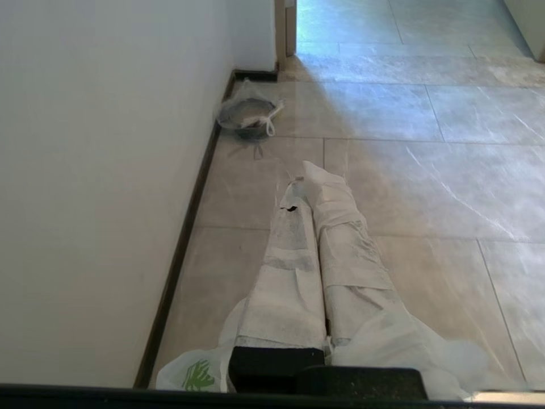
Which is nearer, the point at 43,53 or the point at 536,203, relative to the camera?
the point at 43,53

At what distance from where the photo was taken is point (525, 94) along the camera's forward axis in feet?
4.650

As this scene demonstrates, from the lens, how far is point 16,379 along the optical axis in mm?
411

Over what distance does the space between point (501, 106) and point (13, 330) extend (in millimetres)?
1577

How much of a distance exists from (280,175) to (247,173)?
4.08 inches

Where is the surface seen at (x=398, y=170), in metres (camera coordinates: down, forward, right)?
(-0.105, 1.141, 0.391)

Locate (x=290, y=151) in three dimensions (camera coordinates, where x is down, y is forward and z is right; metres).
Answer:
(-0.176, 1.219, 0.060)

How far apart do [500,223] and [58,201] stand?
3.407 feet

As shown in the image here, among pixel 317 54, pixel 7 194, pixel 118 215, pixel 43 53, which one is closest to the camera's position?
pixel 7 194

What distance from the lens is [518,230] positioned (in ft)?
3.196

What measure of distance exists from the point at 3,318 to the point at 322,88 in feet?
4.346

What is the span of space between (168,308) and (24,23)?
62.0 cm

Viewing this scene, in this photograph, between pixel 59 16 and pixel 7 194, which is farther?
pixel 59 16

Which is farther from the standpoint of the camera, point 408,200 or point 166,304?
point 408,200

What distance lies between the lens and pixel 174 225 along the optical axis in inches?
35.17

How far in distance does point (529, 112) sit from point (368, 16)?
101.2 centimetres

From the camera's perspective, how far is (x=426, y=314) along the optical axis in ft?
2.700

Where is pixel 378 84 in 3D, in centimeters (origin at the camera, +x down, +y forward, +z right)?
(-48.4, 148.2, 42.9)

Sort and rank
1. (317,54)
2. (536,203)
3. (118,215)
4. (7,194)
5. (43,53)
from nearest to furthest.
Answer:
(7,194) < (43,53) < (118,215) < (536,203) < (317,54)

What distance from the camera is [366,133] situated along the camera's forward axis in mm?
1273

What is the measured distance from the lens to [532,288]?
2.817 feet

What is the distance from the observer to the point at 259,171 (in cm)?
115.5

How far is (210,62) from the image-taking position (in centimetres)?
117.7
